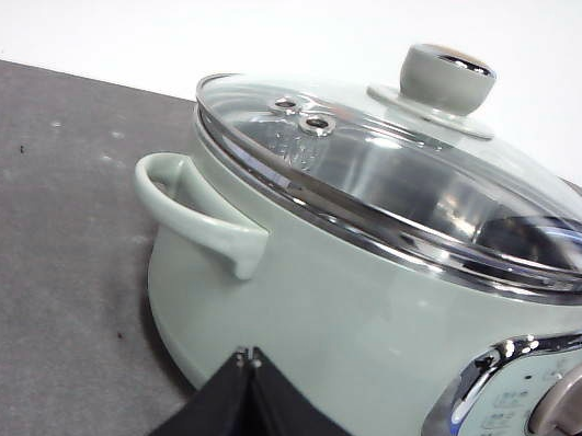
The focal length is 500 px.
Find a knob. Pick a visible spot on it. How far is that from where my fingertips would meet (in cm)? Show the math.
Where the fingertips would meet: pixel (247, 363), depth ≈ 13.3 cm
Knob: pixel (443, 79), depth ≈ 23.9 cm
Ahead = object depth - fingertip depth = 23.9 - 13.3 = 10.6 cm
Right of the fingertips ≈ 9.3 cm
Down from the fingertips ≈ -11.5 cm
Total distance = √(ahead² + right² + down²) = √(10.6² + 9.3² + (-11.5)²) = 18.2 cm
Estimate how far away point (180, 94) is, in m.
0.746
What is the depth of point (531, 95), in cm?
84.9
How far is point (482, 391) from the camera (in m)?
0.208
